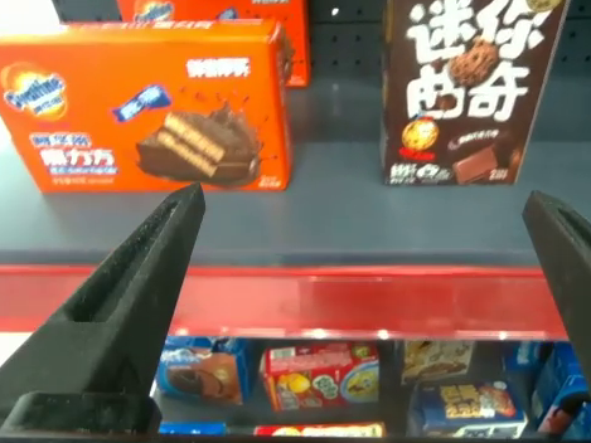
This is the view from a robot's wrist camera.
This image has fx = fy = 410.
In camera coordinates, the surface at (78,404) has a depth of 65 millimetres.
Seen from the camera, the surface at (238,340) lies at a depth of 579 millimetres.
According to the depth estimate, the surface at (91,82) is 247 millimetres from the camera.
